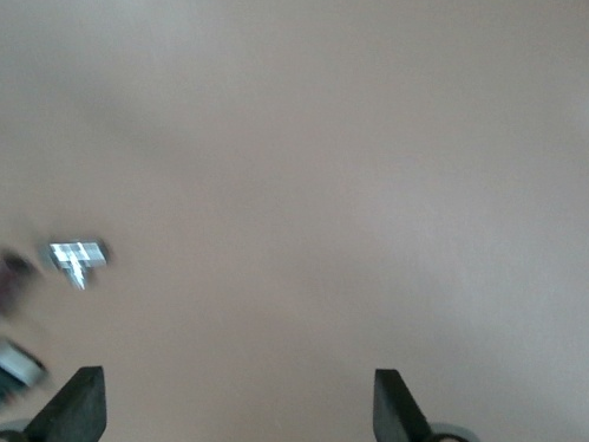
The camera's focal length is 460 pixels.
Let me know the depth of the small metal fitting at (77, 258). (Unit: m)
0.406

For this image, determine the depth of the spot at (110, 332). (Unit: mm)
437

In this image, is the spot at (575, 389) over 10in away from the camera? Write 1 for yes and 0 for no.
1

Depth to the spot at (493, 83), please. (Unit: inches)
16.5

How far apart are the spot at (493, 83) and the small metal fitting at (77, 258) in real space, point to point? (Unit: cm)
40.8

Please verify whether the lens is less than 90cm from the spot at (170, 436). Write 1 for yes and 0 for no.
1

